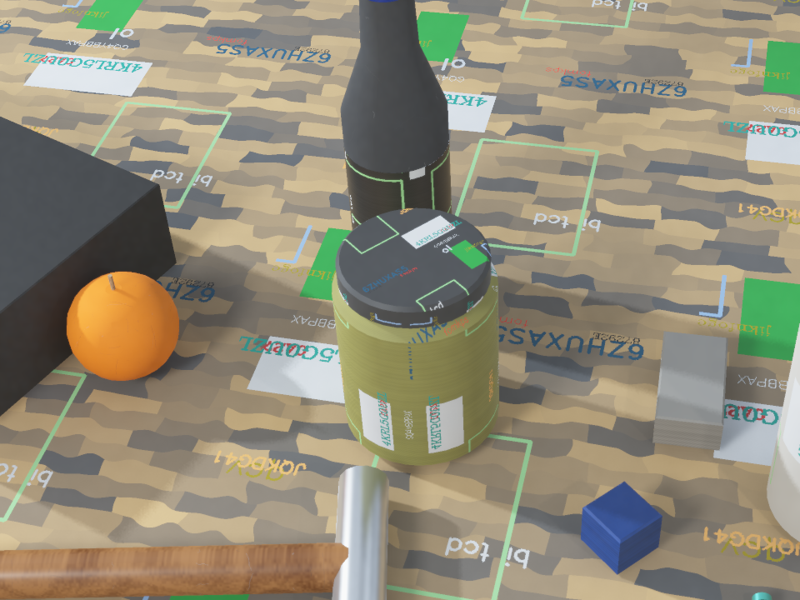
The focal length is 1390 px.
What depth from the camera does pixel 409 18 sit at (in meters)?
0.72

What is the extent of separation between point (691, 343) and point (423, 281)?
0.602 feet

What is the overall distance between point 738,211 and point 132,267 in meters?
0.39

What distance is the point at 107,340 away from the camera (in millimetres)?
784

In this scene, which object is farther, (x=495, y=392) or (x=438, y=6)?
(x=438, y=6)

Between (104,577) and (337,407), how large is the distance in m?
0.17

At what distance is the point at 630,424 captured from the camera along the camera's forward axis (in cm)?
77.9

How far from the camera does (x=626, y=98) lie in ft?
3.29

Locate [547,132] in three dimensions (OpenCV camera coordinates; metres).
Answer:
(0.104, -0.118, 0.980)

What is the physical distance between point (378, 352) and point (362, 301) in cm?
3.0

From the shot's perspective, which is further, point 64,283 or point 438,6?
point 438,6

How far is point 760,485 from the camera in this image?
0.74 metres

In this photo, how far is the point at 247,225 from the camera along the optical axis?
923 mm

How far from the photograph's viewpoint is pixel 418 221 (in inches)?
28.74

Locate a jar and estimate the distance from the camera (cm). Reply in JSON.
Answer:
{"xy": [417, 335], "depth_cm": 69.3}

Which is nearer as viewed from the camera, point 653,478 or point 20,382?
point 653,478

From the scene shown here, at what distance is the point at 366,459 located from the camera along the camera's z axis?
770mm

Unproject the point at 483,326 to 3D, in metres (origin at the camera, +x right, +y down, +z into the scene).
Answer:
(0.043, 0.013, 0.709)
